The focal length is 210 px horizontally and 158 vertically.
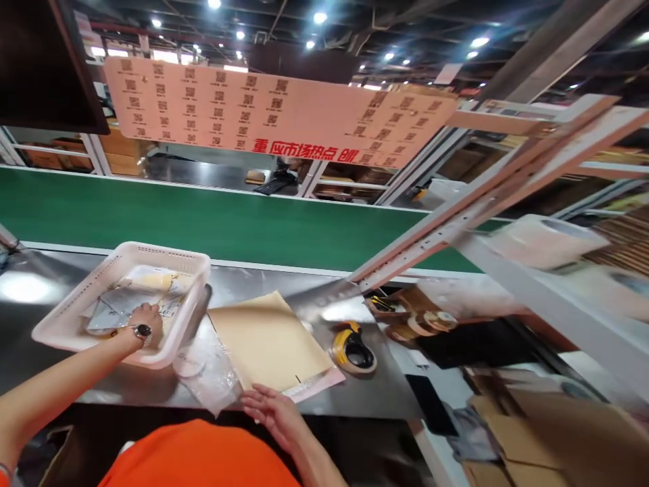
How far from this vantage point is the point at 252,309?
0.693 m

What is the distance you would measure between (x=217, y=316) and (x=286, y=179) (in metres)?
1.641

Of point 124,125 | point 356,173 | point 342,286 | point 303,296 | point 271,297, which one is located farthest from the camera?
point 356,173

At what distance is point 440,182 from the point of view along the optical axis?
2.778m

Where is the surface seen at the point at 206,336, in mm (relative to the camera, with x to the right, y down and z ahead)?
(-347, 392, 593)

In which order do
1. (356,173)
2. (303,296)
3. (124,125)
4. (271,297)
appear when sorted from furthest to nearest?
1. (356,173)
2. (303,296)
3. (271,297)
4. (124,125)

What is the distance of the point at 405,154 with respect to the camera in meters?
0.547

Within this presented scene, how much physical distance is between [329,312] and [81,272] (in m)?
1.023

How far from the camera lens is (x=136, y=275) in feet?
1.819

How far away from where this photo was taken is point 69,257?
2.269ft

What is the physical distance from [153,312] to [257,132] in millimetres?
620

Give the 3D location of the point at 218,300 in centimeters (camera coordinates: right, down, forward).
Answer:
(-36.3, 27.8, 70.3)

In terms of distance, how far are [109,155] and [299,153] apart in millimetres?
1535

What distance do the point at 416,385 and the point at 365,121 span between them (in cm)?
104.0

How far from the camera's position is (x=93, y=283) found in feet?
1.366

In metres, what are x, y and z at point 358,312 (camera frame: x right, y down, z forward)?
(0.115, 0.357, 0.975)

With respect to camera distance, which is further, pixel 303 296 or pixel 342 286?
pixel 342 286

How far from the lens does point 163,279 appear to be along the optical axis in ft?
1.926

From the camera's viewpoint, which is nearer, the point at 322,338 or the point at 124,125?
the point at 124,125

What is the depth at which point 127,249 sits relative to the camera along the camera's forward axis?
53.3 centimetres

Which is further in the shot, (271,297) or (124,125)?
(271,297)

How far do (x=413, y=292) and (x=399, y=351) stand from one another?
305mm

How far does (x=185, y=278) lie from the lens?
0.645m
